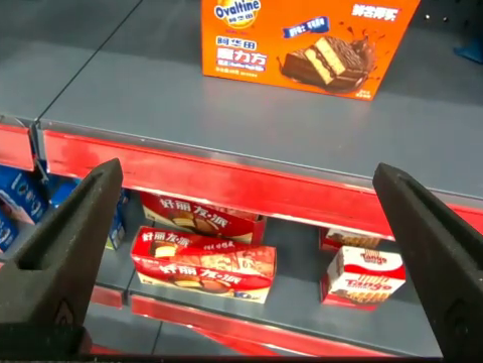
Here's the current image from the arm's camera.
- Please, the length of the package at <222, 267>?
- 240 millimeters.
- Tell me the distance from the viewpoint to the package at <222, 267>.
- 545 millimeters.
